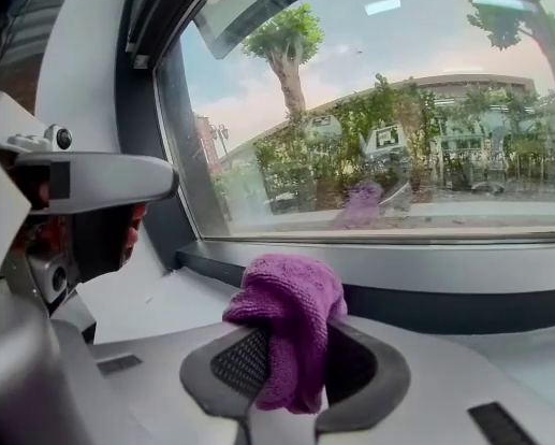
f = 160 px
Query: which one is more distant the point at (244,259) or the point at (427,273)
Result: the point at (244,259)
Query: Depth of the point at (158,188) from the viewer? Answer in mm.
Result: 85mm
Query: How far from the camera would you say the point at (244,339) is? Answer in mm.
Result: 67mm
Query: I need to know: is the point at (238,228) nearer the camera than the point at (249,130) is? Reply YES or NO.
Result: NO
